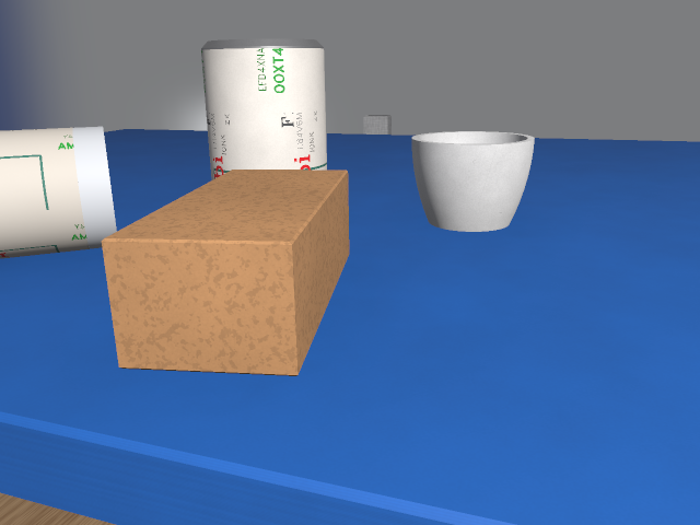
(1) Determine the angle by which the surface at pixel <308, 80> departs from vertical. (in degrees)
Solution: 0
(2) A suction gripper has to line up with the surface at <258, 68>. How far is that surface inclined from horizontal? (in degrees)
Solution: 90
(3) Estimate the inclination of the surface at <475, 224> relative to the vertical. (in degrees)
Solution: 21
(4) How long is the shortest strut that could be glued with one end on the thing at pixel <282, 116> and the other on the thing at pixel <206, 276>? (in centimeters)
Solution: 4.5
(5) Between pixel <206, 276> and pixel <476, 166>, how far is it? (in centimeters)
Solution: 20.1
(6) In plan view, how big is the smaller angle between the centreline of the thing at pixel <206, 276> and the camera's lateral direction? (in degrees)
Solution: 83
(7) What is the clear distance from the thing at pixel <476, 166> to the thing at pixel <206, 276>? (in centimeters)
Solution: 6.6
